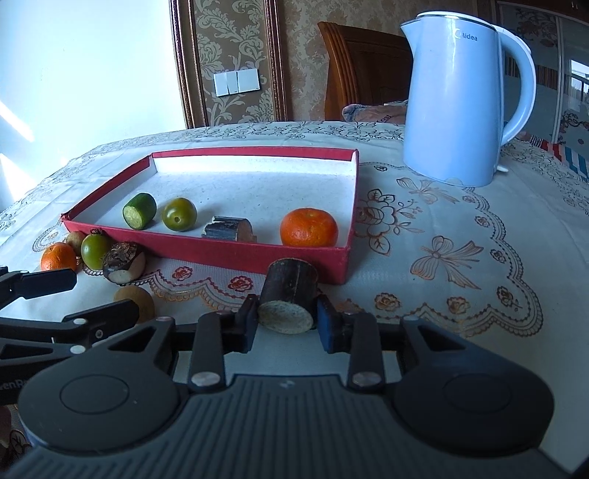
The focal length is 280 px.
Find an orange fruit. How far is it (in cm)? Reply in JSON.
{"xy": [305, 227], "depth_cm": 20.2}
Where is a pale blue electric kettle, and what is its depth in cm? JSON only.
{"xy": [455, 130], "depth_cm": 28.3}
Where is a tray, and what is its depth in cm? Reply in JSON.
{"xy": [256, 183], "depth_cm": 33.1}
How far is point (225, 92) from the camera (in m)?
0.908
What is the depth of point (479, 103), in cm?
25.3
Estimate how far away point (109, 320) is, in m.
0.125
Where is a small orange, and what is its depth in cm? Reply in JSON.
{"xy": [60, 255], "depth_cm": 20.1}
